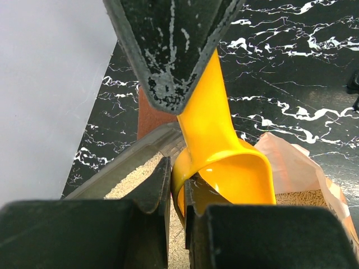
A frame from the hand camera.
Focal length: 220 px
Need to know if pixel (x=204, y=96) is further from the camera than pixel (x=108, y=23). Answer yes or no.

No.

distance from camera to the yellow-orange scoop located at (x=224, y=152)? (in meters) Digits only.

0.106

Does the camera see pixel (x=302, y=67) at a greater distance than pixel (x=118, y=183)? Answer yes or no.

No.

